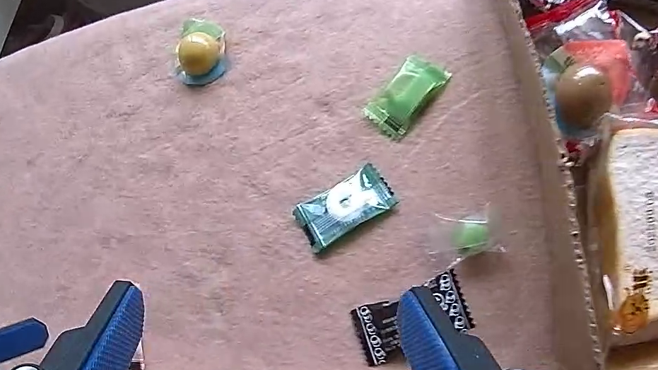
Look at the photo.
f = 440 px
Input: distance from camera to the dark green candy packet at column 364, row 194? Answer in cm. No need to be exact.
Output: 21 cm
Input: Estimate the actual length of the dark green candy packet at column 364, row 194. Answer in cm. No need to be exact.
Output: 5 cm
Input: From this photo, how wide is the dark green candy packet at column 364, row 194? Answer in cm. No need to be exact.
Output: 2 cm
